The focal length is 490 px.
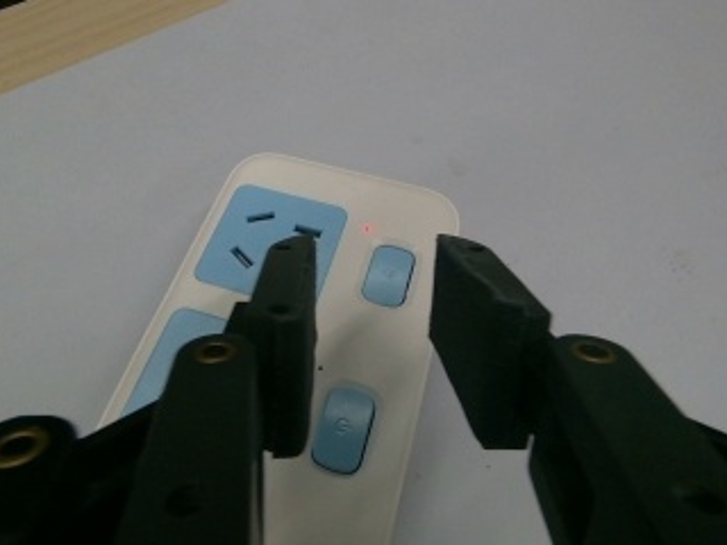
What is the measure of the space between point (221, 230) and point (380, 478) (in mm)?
76

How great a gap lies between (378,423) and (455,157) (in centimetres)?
11.4

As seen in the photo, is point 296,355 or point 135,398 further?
point 135,398

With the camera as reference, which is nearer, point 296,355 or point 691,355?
point 296,355

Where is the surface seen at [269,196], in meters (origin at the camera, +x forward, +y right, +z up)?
(0.141, -0.027, 0.022)

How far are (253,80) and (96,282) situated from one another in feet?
0.346

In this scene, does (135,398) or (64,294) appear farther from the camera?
(64,294)

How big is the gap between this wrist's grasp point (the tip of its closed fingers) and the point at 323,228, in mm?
32

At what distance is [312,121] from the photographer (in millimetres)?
196

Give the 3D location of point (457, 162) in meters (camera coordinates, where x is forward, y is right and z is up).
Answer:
(0.188, 0.035, 0.042)

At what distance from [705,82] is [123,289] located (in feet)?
0.807

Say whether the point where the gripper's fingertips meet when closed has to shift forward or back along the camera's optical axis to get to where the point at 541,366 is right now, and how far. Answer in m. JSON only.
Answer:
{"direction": "back", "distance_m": 0.037}

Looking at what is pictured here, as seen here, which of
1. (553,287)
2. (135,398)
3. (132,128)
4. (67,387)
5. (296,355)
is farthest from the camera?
(132,128)

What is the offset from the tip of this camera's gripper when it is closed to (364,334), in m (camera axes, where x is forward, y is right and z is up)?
(0.010, -0.005, -0.013)

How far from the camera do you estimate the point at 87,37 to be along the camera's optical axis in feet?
0.742

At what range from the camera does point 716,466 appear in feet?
0.176

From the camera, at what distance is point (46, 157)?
183 mm

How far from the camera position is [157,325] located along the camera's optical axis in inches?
4.77

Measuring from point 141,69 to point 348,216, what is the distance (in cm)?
13.5

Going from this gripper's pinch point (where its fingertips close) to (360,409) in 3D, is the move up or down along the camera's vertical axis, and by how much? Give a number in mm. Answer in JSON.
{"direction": "down", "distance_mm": 29}

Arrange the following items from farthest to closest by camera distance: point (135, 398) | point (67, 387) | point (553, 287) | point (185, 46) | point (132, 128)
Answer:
point (185, 46) → point (132, 128) → point (553, 287) → point (67, 387) → point (135, 398)

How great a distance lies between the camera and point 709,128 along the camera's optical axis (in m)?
0.201

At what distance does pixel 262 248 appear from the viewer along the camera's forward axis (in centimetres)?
13.3

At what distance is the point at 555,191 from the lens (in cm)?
18.3

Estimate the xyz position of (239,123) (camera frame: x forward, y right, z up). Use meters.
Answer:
(0.194, -0.050, 0.059)

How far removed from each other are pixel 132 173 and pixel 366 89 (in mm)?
99

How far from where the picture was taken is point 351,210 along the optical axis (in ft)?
0.460
